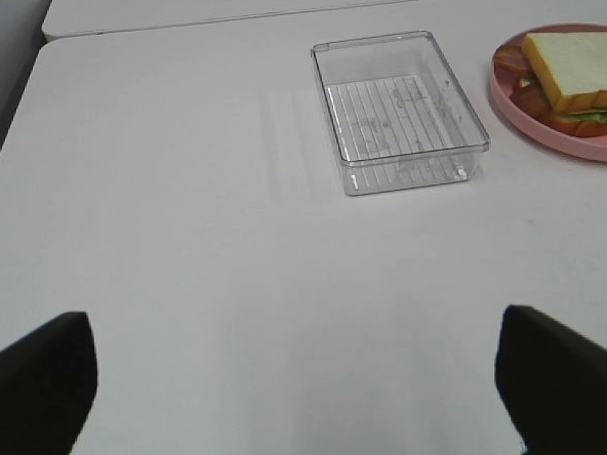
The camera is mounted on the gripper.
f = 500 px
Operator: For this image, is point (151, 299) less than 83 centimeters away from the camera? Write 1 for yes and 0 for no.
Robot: 1
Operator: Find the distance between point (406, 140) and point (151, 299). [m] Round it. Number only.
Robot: 0.29
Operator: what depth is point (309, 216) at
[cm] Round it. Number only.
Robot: 46
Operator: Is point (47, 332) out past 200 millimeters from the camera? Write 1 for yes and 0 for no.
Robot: 0
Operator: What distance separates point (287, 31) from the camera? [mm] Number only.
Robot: 654
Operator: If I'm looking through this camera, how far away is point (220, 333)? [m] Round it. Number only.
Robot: 0.39
